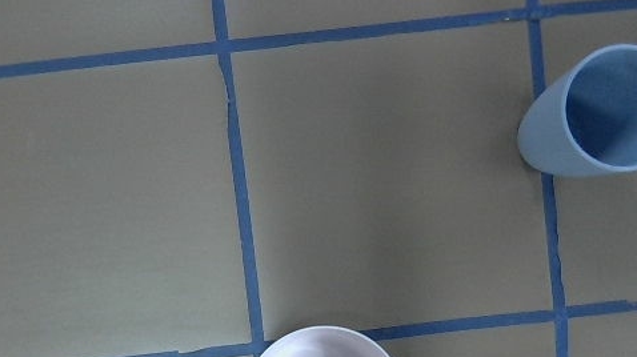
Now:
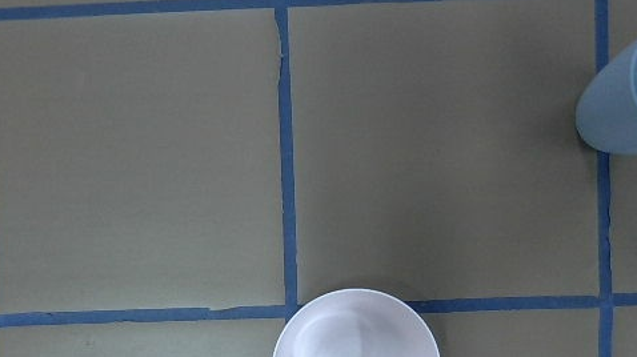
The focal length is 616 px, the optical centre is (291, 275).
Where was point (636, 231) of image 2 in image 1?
[583, 245]
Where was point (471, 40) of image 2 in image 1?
[412, 72]
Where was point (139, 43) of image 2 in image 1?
[87, 96]
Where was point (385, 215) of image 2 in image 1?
[343, 248]
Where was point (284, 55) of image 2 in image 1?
[232, 99]
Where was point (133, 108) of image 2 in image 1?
[87, 161]
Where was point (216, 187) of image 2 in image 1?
[175, 233]
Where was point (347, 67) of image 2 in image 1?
[294, 106]
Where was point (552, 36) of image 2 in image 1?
[490, 63]
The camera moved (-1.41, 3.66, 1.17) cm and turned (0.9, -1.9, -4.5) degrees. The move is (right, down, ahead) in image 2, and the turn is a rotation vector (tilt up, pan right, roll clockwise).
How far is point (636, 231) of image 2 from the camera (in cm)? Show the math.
In image 1: (583, 245)
Lens distortion: small
Without the rotation = (583, 245) rotated by (-0.9, 1.9, 4.5) degrees = (609, 278)
Shift in y = 278 - 231 = 47 px
Pixels from centre = 278 - 275 = 3 px
Depth = (focal length × move down - pixels from centre × move ahead) / shift = (616 × 3.66 - 3 × 1.17) / 47 = (2254.56 - 3.51) / 47 = 2251.05 / 47 = 47.9 cm
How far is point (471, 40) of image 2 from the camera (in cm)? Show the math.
In image 1: (412, 72)
Lens distortion: small
Without the rotation = (412, 72) rotated by (-0.9, 1.9, 4.5) degrees = (448, 92)
Shift in y = 92 - 40 = 52 px
Pixels from centre = 92 - 275 = -183 px
Depth = (focal length × move down - pixels from centre × move ahead) / shift = (616 × 3.66 - (-183) × 1.17) / 52 = (2254.56 - (-214.11)) / 52 = 2468.67 / 52 = 47.5 cm
